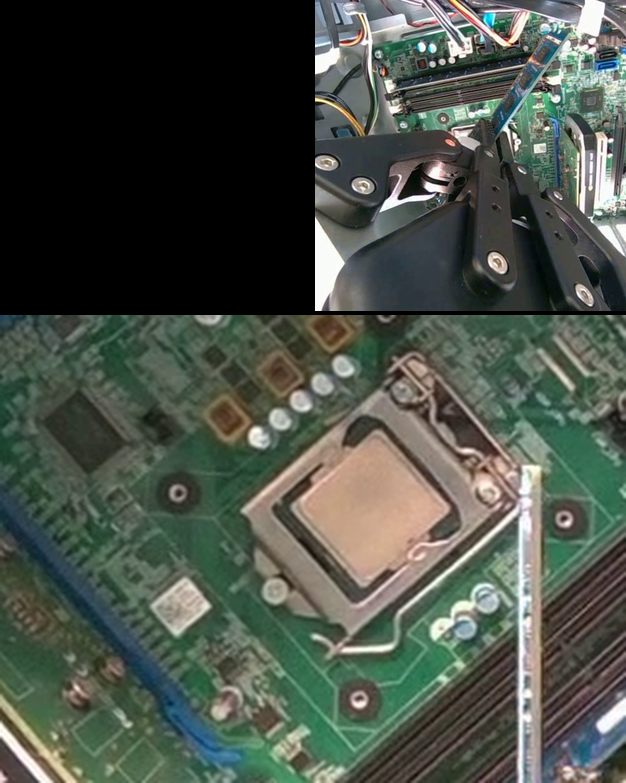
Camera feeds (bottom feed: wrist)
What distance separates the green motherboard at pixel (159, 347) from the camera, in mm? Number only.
270
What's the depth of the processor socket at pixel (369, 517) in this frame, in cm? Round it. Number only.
26
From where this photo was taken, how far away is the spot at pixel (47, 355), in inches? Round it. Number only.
11
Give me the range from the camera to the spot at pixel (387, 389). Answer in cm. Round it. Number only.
26
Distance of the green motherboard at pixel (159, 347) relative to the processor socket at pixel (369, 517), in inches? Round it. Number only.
3
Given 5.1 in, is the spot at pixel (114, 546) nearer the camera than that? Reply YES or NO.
NO
